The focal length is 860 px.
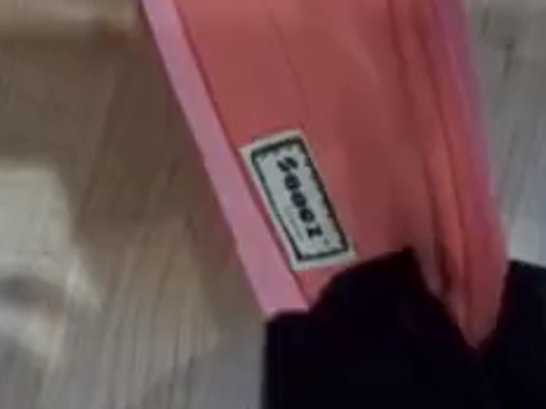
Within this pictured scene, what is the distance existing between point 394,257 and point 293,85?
46 millimetres

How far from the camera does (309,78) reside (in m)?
0.192

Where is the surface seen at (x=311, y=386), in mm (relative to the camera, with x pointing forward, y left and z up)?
(145, -7, -31)

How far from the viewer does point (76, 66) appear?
245 mm

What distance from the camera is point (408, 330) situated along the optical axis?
15.9cm

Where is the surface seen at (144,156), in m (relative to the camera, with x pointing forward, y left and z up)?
(0.251, 0.038, 0.014)

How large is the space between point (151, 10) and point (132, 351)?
10.0cm

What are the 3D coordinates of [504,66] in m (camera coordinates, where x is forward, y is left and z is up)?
(0.285, -0.076, 0.045)

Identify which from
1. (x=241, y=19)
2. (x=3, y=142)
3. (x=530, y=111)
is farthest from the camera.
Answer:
(x=530, y=111)

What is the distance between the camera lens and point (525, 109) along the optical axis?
287 millimetres

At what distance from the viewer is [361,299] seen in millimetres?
168

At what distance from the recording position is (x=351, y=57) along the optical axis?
0.183 meters

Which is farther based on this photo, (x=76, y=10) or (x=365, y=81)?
(x=76, y=10)

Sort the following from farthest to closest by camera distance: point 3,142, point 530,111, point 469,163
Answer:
point 530,111
point 3,142
point 469,163

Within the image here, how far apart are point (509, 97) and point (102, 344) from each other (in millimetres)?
153

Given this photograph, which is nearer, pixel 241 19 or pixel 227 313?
pixel 241 19

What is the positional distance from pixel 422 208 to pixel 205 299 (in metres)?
0.099

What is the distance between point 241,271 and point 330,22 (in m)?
0.100

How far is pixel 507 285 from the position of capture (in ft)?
0.580

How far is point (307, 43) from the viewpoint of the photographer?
0.620 feet

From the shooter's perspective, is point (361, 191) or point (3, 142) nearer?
point (361, 191)

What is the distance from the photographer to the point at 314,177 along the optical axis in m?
0.199

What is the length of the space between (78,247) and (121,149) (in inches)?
1.23
